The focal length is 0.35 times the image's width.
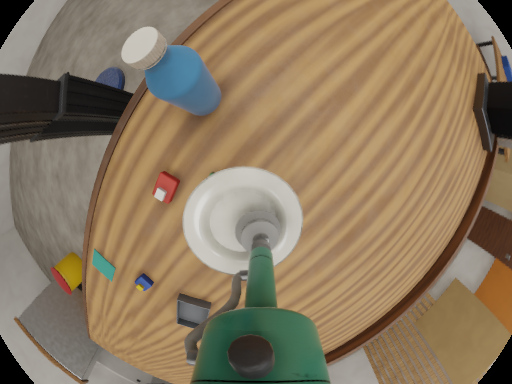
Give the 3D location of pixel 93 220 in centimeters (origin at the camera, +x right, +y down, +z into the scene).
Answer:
(-43.4, 7.6, 32.6)

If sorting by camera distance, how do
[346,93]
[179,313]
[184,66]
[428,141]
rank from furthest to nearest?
[179,313] > [428,141] > [346,93] > [184,66]

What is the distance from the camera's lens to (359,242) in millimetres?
358

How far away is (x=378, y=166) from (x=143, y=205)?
502 mm

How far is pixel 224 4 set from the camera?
0.20 meters

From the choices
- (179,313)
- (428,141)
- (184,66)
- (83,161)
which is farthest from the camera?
(83,161)

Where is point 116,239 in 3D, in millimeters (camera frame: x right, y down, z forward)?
(-356, 121, 341)

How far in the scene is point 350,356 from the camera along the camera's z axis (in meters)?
2.31

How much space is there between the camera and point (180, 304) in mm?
399

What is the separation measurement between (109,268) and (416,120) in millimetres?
924

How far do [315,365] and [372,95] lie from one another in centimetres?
40.6

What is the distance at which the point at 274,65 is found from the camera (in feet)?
0.83

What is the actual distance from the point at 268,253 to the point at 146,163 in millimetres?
299

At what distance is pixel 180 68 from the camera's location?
122 mm

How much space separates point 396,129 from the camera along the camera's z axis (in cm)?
28.6

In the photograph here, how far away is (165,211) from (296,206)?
0.27m

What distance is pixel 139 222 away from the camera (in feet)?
1.08

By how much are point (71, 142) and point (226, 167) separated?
198.4cm

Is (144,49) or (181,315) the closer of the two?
(144,49)

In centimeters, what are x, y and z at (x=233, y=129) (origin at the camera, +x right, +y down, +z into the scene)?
(-3.8, -10.6, 28.5)

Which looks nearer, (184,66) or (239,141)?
(184,66)

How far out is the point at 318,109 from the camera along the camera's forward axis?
278 mm

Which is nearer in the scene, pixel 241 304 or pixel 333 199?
pixel 333 199
